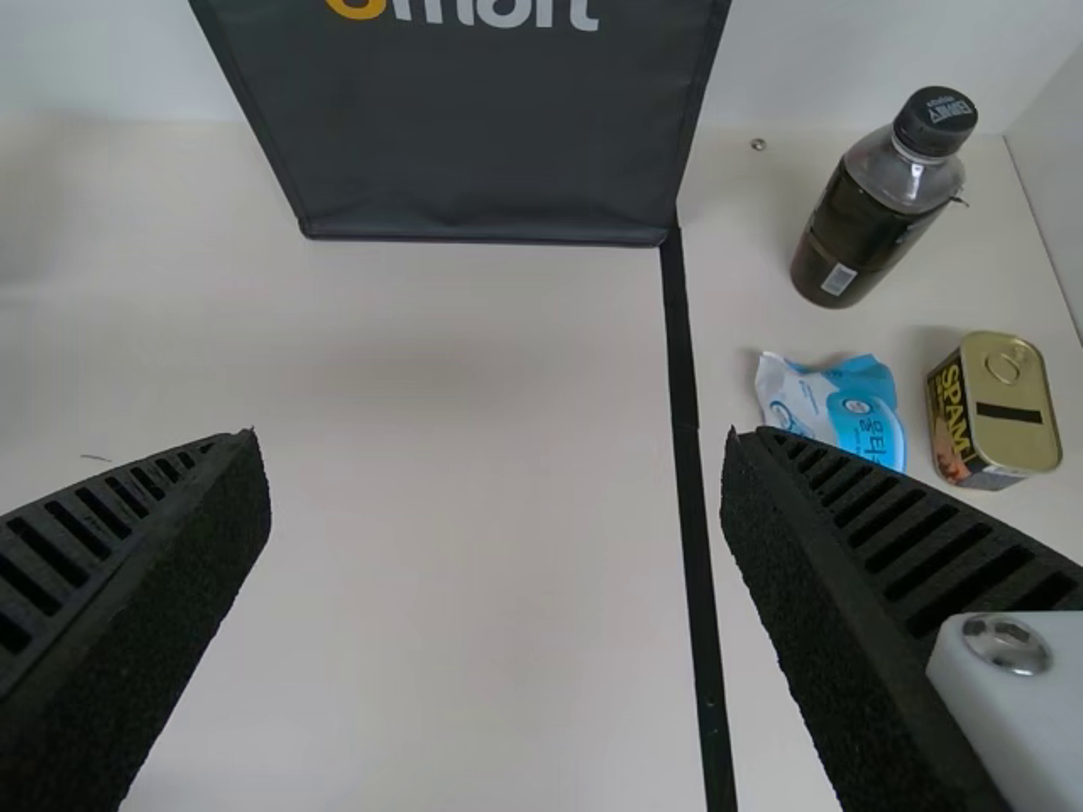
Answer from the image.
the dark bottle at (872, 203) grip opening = 7 cm
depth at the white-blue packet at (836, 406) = 41 cm
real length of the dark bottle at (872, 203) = 17 cm
